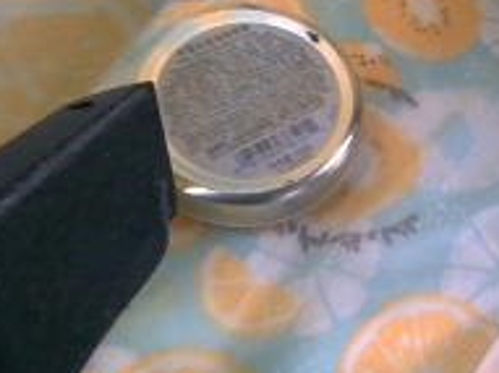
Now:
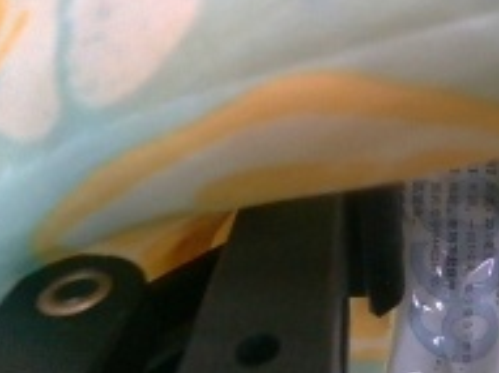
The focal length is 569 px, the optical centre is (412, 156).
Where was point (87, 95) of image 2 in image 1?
out of view
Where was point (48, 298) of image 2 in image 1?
on the gripper
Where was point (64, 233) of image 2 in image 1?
out of view
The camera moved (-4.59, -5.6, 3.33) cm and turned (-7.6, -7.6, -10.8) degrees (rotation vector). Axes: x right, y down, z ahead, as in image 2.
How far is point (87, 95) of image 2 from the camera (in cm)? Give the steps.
Match in image 1: out of view, so can't triangulate
Depth ≈ 7.8 cm
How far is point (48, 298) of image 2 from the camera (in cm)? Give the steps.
Match in image 1: it moves with the camera, so can't triangulate
Depth ≈ 6.0 cm
